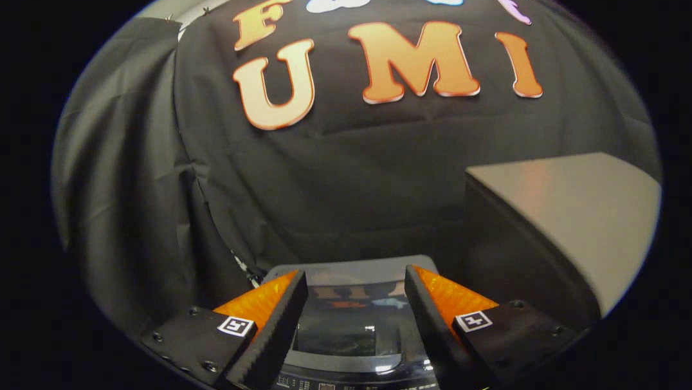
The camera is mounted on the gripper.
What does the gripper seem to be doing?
Possibly reaching for or holding the dark glossy device
Out of the point seen at <337, 168> and the spot at <374, 80>, which one is the farther away?
point seen at <337, 168>
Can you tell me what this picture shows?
A wide-angle view over two black and orange gripper fingers shows a dark glossy device between them, a grey-topped box-like surface to the right, and black fabric with big letters behind.
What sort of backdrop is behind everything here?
Black fabric hangs as a backdrop, with large colourful letters on it.
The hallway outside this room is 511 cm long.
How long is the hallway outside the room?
511 cm
